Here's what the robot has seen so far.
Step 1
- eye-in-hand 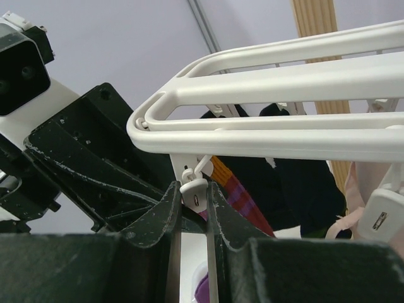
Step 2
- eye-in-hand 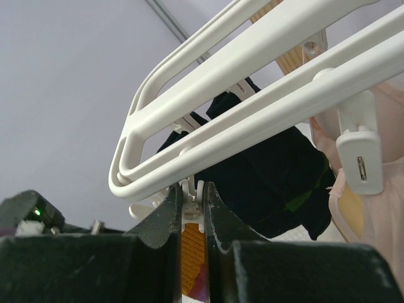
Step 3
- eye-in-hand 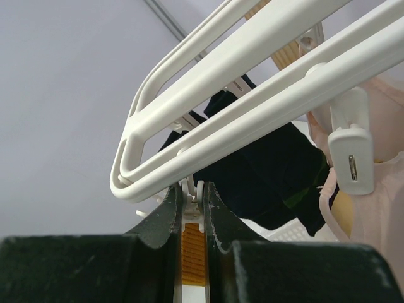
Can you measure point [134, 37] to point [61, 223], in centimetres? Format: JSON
{"answer_cm": 67.3}
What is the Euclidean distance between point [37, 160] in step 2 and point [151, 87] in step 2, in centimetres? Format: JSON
{"answer_cm": 71.9}
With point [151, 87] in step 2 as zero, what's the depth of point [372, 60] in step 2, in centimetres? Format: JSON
{"answer_cm": -13.3}
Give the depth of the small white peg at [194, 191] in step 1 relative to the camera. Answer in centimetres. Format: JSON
{"answer_cm": 14.7}
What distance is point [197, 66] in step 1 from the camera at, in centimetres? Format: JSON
{"answer_cm": 20.6}
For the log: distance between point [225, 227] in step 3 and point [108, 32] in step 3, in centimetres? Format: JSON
{"answer_cm": 83.3}
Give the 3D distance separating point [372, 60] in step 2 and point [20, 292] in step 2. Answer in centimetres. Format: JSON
{"answer_cm": 11.5}
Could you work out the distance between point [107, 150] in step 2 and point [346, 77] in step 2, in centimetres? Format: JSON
{"answer_cm": 84.2}
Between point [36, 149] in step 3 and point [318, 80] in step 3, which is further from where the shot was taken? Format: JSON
{"answer": "point [36, 149] in step 3"}
